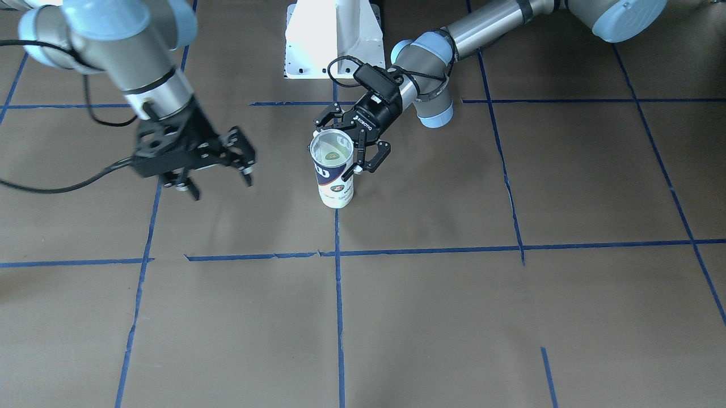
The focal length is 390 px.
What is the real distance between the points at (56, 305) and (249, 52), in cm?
73.3
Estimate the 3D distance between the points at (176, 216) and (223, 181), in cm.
12.4
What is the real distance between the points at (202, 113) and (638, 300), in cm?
90.6
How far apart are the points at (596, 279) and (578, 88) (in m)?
0.53
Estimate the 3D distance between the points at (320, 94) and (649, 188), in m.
0.83
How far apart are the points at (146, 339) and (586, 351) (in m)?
0.86
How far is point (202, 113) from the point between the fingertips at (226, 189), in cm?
14.9
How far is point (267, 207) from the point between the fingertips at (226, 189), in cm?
21.7
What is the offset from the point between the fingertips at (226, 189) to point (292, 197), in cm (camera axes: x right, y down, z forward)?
7.1, 0.8, 22.2
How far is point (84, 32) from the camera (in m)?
0.42
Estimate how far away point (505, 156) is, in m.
0.96
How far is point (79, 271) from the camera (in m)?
0.79
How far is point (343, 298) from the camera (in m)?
0.79
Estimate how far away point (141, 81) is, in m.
0.47
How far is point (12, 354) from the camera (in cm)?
72.7
